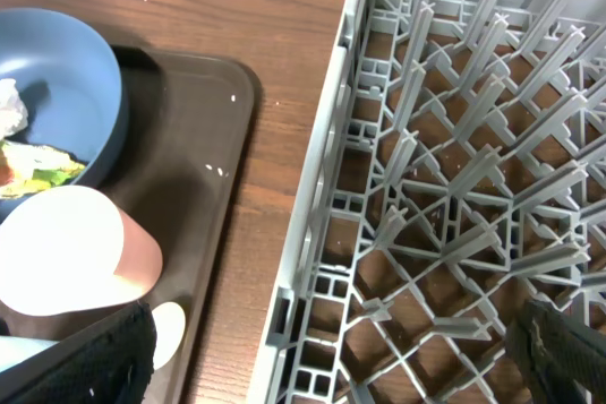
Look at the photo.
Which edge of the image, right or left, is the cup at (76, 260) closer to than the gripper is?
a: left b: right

a

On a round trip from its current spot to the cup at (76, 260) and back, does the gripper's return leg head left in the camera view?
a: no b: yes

a

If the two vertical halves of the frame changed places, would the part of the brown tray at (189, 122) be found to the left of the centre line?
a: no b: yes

a

